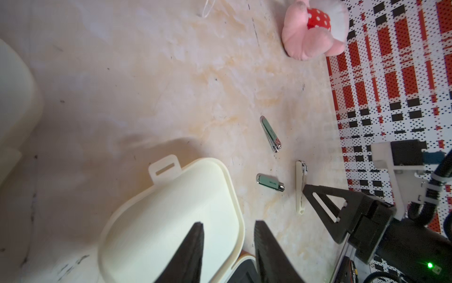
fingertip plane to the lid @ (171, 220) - 1 in
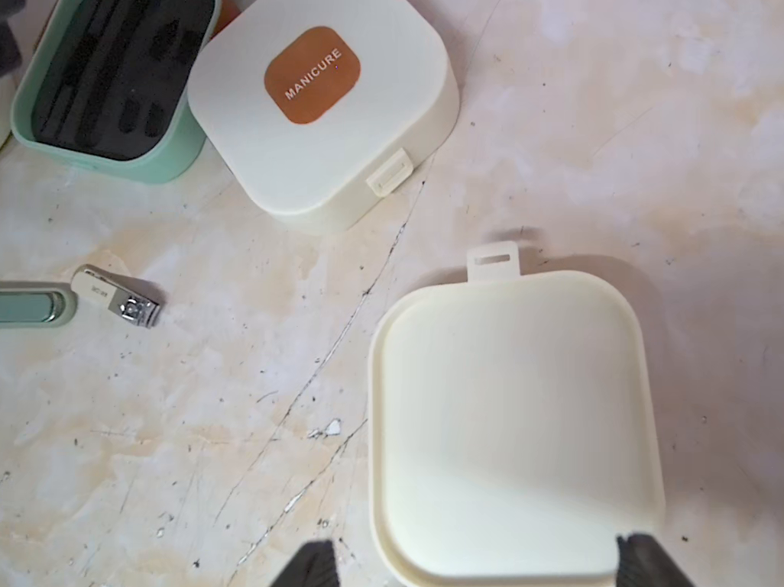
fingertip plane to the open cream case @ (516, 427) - 4 in
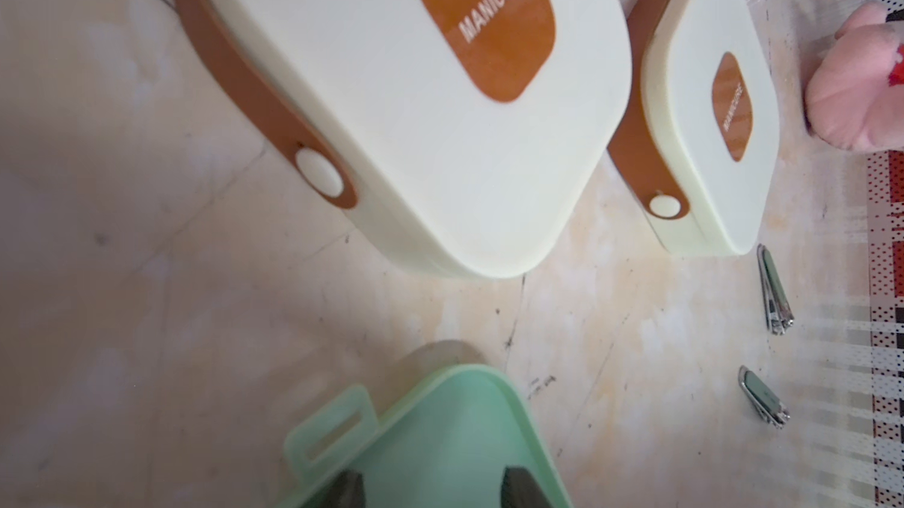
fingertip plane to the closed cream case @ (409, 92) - 1 in
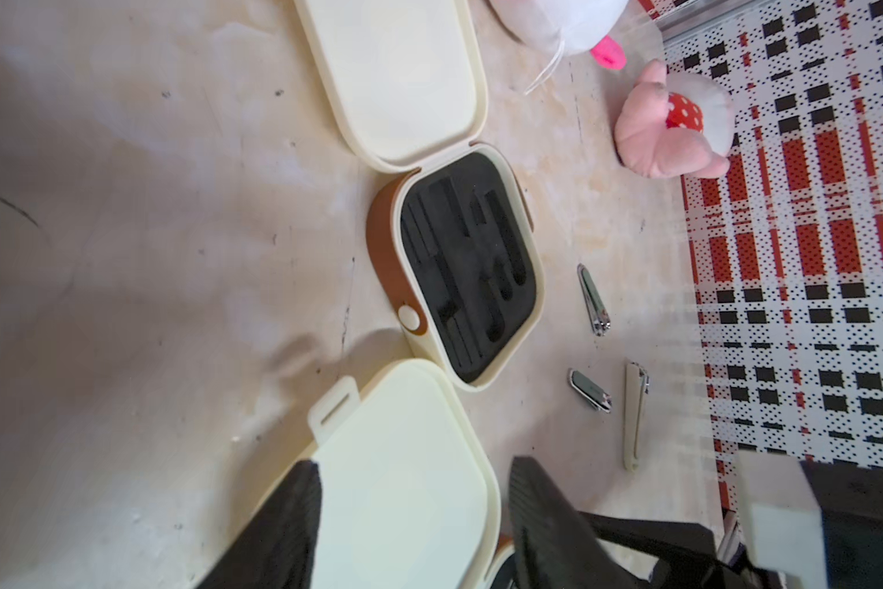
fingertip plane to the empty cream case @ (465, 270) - 4 in
